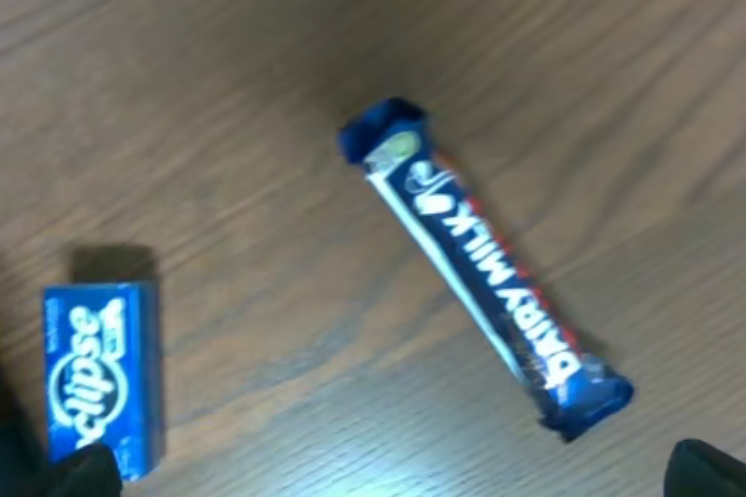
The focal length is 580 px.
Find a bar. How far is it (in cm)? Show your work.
Location: (485, 286)
Edge pixels: (363, 111), (600, 420)
Span in the image = sqrt((600 - 363)^2 + (420 - 111)^2) = 389 px
Physical span: about 14.6 cm
Depth = focal length * physical span / span in the image = 580 * 14.6 / 389 = 21.8 cm
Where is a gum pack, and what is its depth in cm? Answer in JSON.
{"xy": [99, 374], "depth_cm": 22.5}
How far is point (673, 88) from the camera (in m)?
0.234
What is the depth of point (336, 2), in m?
0.241
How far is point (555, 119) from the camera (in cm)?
23.6
